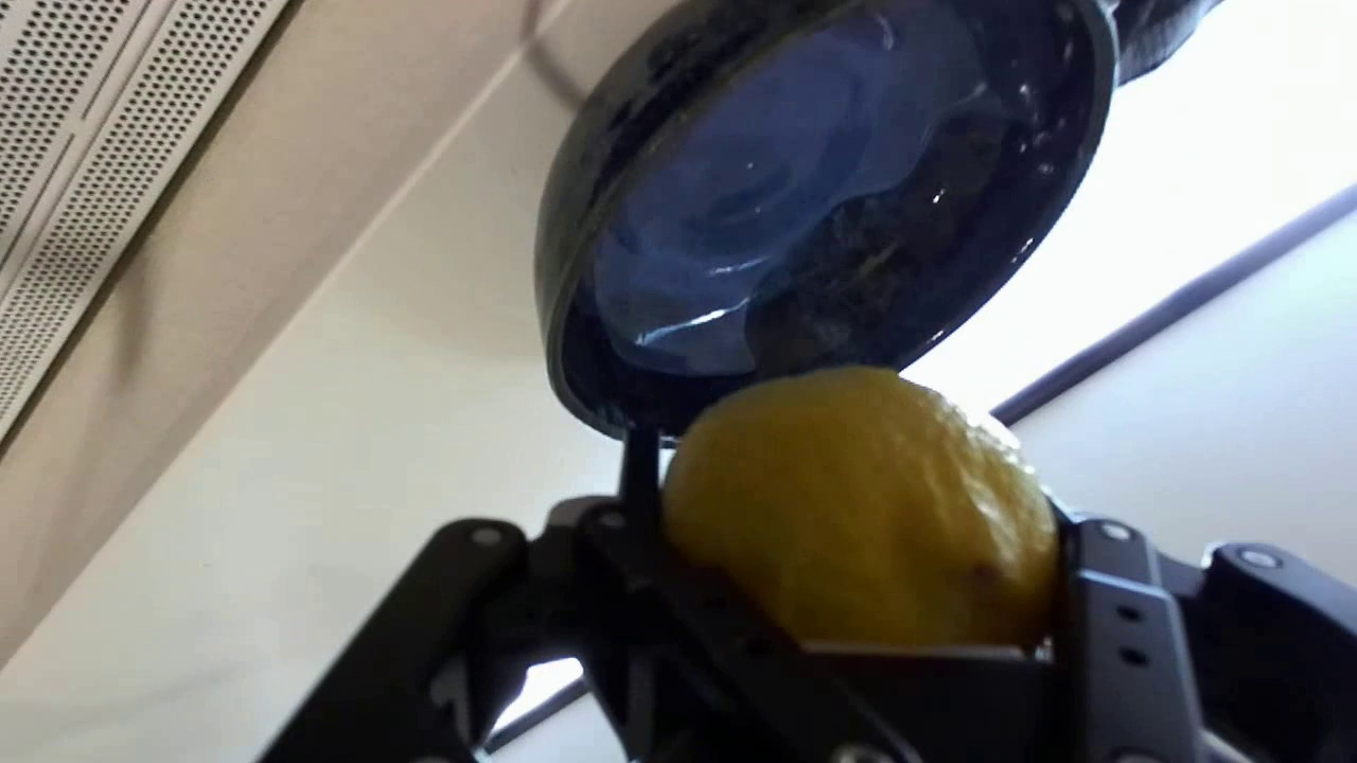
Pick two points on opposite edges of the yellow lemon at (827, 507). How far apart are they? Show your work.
Physical size: about 6.4 cm
Edges: (665, 507), (1049, 507)
Size in the image = 1049 - 665 = 384 px
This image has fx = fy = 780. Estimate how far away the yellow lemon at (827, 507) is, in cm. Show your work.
Distance from the camera = focal length * physical size / size in the image = 780 * 6.4 / 384 = 13.0 cm
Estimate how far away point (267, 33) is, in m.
0.35
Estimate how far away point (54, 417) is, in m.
0.45
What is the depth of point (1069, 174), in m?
0.25
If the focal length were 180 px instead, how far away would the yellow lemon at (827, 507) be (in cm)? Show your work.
Distance from the camera = focal length * physical size / size in the image = 180 * 6.4 / 384 = 3.0 cm
